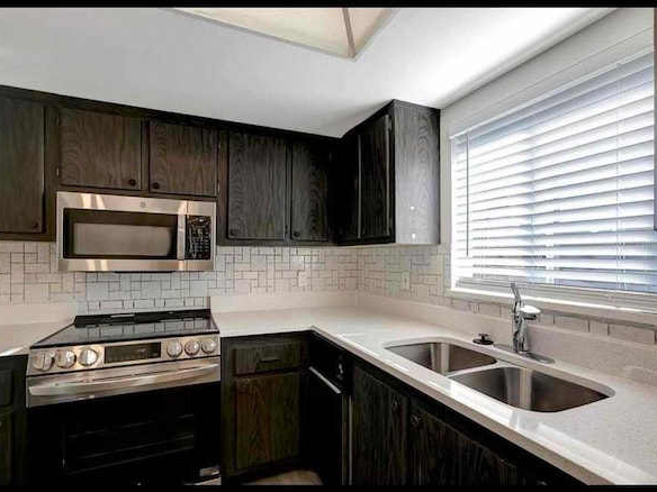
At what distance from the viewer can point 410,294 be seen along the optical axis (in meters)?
2.28

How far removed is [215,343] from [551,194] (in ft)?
5.82

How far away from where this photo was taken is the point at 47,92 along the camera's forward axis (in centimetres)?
183

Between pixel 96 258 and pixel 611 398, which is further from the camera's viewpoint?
pixel 96 258

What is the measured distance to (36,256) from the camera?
2.06m

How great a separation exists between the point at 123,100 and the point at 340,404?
204 centimetres

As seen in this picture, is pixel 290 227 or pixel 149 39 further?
pixel 290 227

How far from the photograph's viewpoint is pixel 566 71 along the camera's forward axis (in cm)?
135

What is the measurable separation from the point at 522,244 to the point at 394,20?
1097mm

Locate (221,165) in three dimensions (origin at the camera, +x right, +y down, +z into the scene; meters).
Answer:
(-0.71, -0.53, 2.25)

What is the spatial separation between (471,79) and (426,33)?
1.56 feet

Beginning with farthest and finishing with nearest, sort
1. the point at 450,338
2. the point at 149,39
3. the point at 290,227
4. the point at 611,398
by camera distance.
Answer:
the point at 290,227 > the point at 450,338 > the point at 149,39 > the point at 611,398

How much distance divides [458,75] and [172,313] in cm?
219

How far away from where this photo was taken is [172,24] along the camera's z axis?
1257mm

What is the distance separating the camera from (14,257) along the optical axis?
201 cm

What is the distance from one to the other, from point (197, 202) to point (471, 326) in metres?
1.73

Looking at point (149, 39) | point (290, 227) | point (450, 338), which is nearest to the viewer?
point (149, 39)

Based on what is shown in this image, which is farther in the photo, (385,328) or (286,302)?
(286,302)

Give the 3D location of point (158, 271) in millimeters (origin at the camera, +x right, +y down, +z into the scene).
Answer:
(-1001, 149, 2000)

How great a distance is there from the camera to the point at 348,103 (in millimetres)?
1939

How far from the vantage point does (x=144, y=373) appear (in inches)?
66.7

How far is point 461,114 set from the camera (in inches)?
73.4

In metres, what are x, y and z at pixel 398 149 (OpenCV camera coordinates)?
(0.40, -0.54, 1.92)
